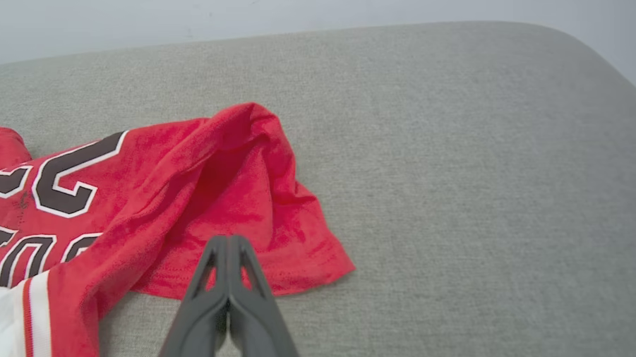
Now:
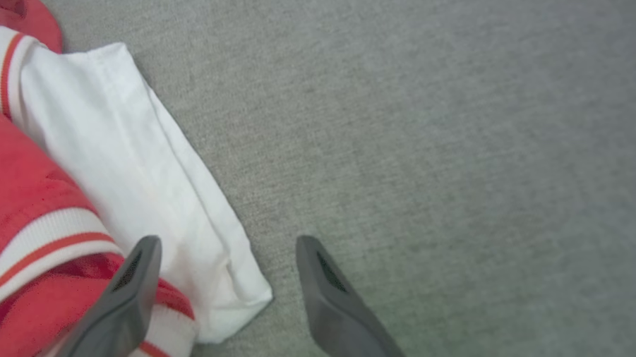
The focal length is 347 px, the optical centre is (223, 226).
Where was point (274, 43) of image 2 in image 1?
[352, 161]
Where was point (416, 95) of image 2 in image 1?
[430, 214]
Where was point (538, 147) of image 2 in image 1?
[492, 259]
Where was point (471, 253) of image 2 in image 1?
[447, 305]
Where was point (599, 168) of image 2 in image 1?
[522, 278]
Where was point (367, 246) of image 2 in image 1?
[391, 288]
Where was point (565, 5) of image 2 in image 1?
[524, 186]
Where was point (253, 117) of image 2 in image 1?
[334, 201]
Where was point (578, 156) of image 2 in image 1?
[512, 269]
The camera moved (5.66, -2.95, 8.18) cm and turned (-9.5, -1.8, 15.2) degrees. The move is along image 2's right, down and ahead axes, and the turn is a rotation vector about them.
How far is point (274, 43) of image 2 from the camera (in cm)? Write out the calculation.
Same point in image 1: (352, 161)
Lens distortion: small
Without the rotation = (352, 161) rotated by (9.5, 1.8, -15.2) degrees = (341, 62)
Disparity in x = 341 − 274 = 67 px
Pixels from centre = 341 − 223 = 118 px
Depth = (focal length × move right − pixels from centre × move ahead) ÷ disparity = (347 × 5.66 − 118 × 8.18) ÷ 67 = (1964.02 − 965.24) ÷ 67 = 998.78 ÷ 67 = 14.9 cm
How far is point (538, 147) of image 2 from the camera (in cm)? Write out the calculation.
Same point in image 1: (492, 259)
Lens distortion: too large to triangulate
Estimated depth ≈ 10.6 cm
